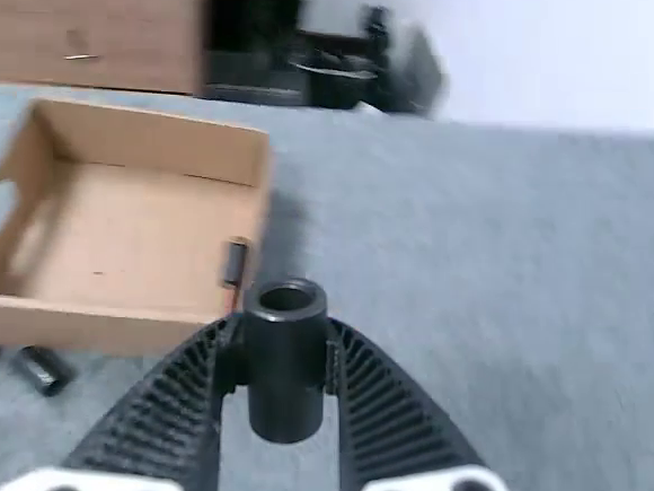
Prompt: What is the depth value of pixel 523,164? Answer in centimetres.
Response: 53.2 centimetres

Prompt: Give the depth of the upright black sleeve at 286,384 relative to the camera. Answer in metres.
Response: 0.123 metres

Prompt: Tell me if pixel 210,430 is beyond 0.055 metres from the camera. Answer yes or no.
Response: yes

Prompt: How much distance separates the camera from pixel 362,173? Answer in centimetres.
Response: 50.0 centimetres

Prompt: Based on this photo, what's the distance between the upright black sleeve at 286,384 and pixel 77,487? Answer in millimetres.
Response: 55 millimetres

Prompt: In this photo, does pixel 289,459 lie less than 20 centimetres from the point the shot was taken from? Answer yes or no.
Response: no

